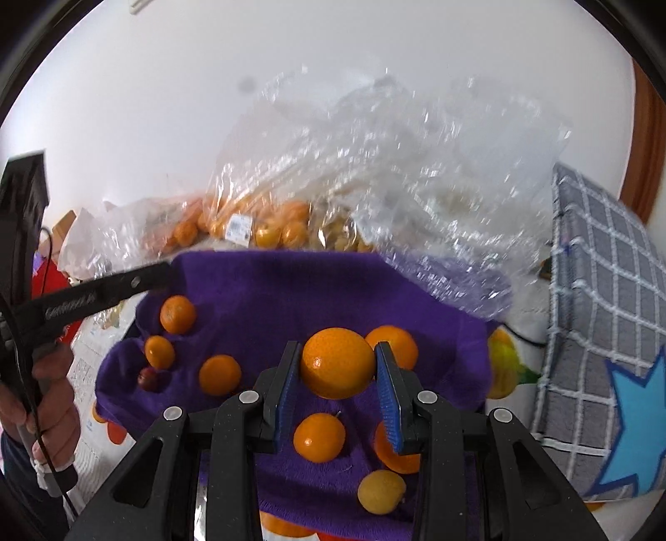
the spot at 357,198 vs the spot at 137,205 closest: the spot at 357,198
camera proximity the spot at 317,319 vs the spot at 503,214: the spot at 503,214
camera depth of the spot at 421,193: 219 mm
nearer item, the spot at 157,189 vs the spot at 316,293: the spot at 316,293
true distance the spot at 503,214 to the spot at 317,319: 183 mm
